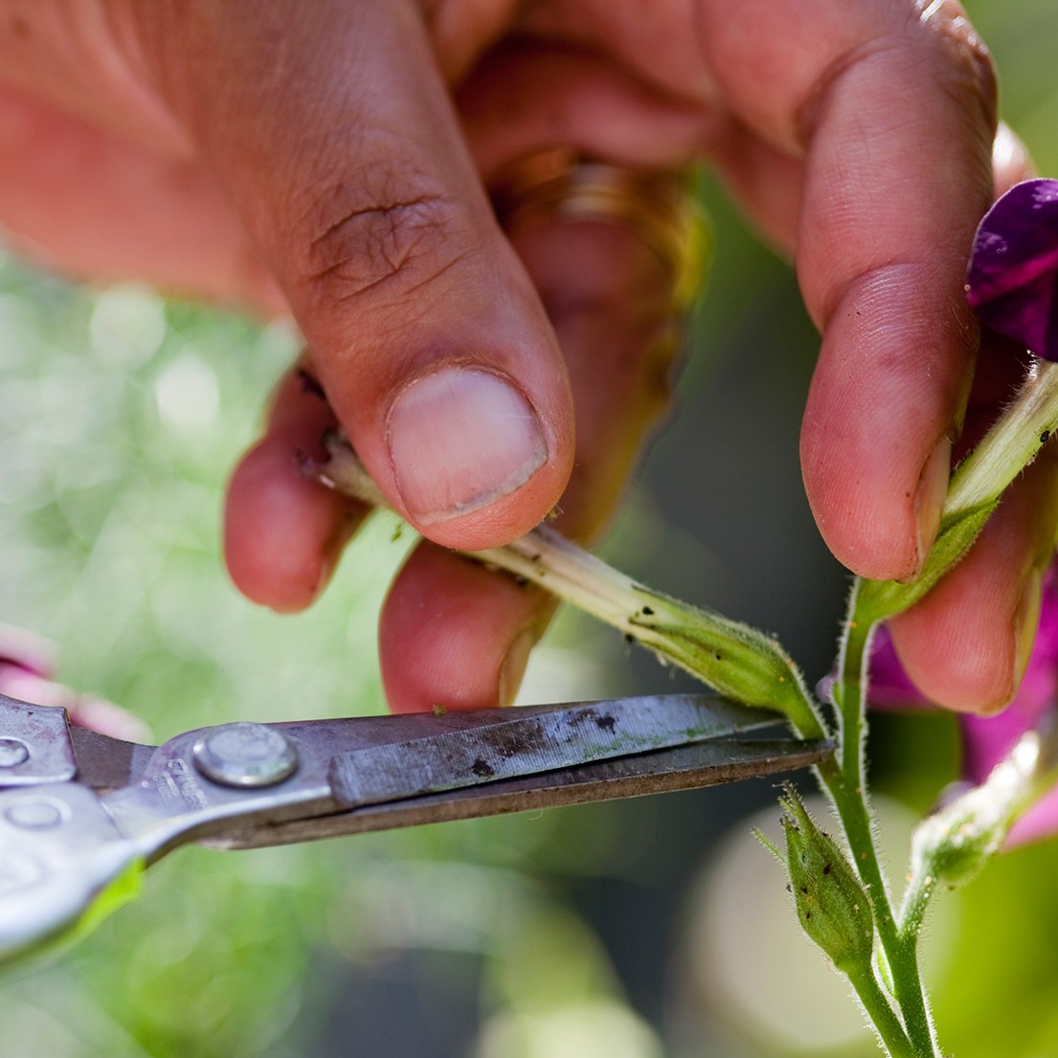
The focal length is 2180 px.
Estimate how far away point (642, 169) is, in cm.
29.2
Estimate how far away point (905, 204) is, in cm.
21.5
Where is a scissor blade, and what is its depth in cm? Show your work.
Pixel: (548, 792)
Edge pixels: (207, 845), (830, 751)
Size in the image = sqrt((830 - 207)^2 + (845 - 751)^2) = 630 px
Actual size: about 5.5 cm
Distance = focal length * actual size / size in the image = 2180 * 5.5 / 630 = 19.0 cm
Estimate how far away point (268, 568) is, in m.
0.247
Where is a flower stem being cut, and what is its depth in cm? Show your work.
Pixel: (626, 608)
Edge pixels: (328, 455), (822, 722)
Size in the image = sqrt((822 - 328)^2 + (722 - 455)^2) = 562 px
Actual size: about 5.2 cm
Distance = focal length * actual size / size in the image = 2180 * 5.2 / 562 = 20.2 cm
